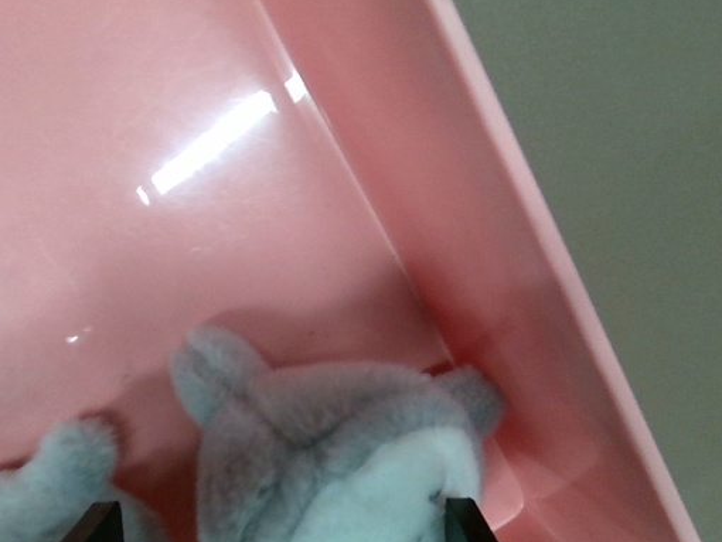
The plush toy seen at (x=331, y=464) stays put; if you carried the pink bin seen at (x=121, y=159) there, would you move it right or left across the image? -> right
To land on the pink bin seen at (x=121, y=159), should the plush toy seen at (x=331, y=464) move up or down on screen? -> up
